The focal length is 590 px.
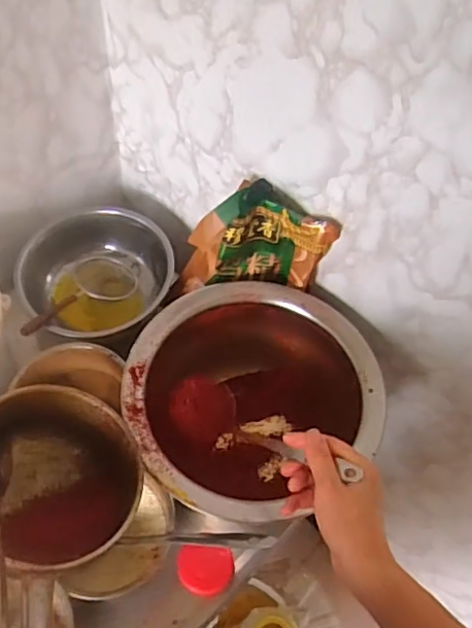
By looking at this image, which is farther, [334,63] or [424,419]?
[424,419]

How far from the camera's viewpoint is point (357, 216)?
643 mm

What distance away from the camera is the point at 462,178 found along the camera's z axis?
0.520 metres

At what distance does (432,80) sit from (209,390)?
379mm

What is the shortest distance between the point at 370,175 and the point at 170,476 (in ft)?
1.223

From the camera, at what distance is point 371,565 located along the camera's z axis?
430mm

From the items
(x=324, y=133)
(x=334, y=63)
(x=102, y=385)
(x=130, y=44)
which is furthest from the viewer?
(x=102, y=385)

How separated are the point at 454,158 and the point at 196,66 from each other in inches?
12.80

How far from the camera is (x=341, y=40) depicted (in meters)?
0.523

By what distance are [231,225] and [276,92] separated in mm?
155

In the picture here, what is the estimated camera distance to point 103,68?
0.801m

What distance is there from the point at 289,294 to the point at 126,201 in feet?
1.308

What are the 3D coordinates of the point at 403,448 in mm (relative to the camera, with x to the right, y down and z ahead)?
(252, 202, 886)

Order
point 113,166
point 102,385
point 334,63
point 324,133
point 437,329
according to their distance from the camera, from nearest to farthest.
1. point 334,63
2. point 324,133
3. point 437,329
4. point 102,385
5. point 113,166

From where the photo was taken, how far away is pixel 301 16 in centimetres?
53.4

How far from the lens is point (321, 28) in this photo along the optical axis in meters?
0.528

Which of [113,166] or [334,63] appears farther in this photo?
[113,166]

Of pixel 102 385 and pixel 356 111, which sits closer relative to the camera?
pixel 356 111

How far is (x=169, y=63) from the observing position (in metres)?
0.709

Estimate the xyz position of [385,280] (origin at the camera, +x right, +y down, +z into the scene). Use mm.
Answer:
(173, -39, 681)

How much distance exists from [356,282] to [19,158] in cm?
48.2

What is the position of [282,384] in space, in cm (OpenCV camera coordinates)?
(6.4, 9.7, 80.6)

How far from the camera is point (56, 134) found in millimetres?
818
